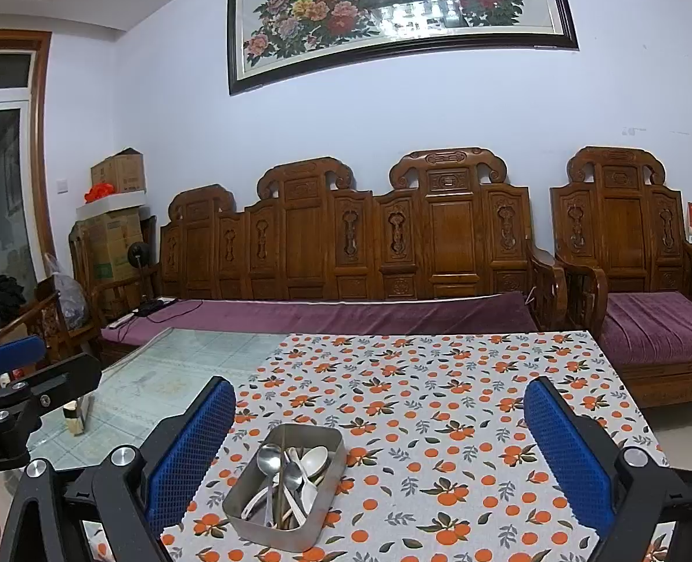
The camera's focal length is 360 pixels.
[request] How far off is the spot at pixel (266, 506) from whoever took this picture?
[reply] 42.2 centimeters
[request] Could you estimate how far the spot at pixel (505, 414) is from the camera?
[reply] 56.0 centimeters
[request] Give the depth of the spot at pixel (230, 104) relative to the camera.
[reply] 178.0 centimeters
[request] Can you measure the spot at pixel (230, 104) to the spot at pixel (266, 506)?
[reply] 196.5 centimeters
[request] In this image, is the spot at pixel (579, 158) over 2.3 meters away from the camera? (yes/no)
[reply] no
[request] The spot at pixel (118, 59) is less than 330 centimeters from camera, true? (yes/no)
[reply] yes
